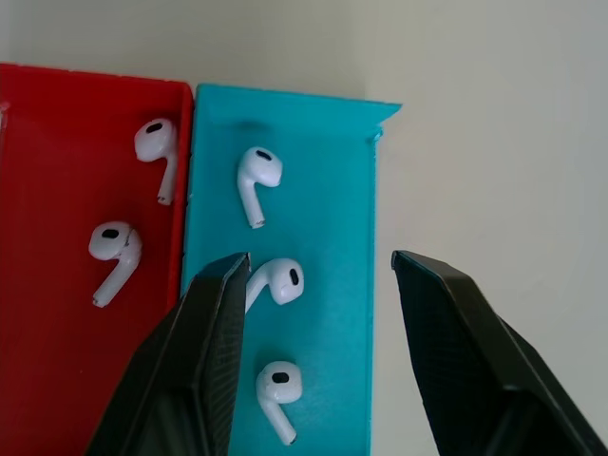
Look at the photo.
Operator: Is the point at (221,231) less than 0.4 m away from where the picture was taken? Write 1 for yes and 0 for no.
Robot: 1
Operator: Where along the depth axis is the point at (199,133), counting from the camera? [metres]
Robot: approx. 0.156 m
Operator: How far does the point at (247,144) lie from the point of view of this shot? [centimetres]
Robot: approx. 17.2 cm
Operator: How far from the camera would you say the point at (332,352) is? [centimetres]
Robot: approx. 16.8 cm
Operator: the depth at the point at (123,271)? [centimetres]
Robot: approx. 15.2 cm
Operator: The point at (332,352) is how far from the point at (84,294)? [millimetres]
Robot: approx. 110 mm
